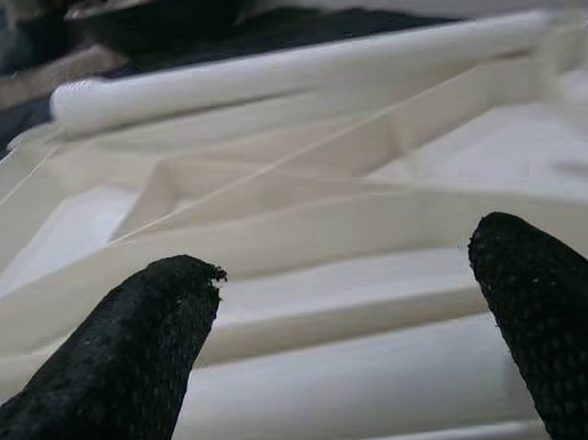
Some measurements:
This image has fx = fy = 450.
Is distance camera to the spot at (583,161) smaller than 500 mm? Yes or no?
Yes
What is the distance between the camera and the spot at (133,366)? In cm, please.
6 cm
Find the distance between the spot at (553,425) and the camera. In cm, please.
7 cm
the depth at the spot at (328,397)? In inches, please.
5 in
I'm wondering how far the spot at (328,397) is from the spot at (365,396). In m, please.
0.01 m
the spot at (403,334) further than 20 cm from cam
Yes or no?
No
